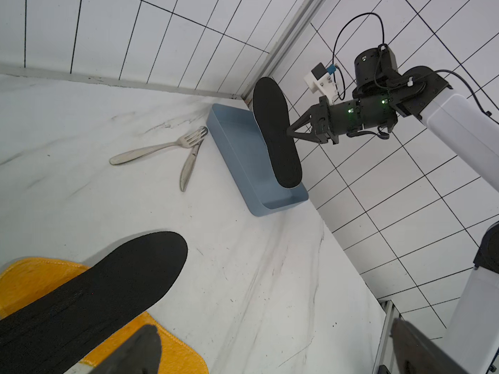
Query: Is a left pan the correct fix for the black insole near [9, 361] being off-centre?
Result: Yes
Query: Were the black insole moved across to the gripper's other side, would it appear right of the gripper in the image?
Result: Yes
